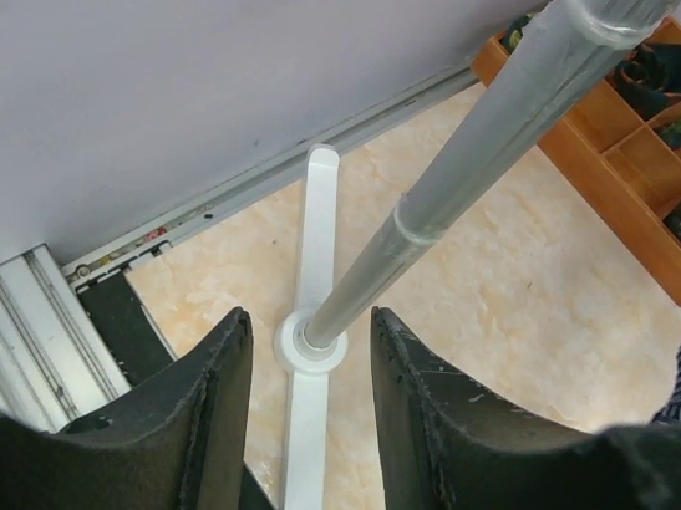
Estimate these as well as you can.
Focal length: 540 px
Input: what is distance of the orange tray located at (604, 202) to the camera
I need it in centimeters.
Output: About 58.0 centimeters from the camera.
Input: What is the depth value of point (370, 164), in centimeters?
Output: Around 54.2 centimeters.
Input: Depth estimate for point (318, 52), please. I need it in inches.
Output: 17.4 inches or so.
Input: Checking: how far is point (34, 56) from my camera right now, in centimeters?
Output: Somewhere near 26.6 centimeters.
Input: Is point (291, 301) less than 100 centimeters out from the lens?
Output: Yes.
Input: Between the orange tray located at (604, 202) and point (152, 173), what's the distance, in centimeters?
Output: The distance is about 45.7 centimeters.
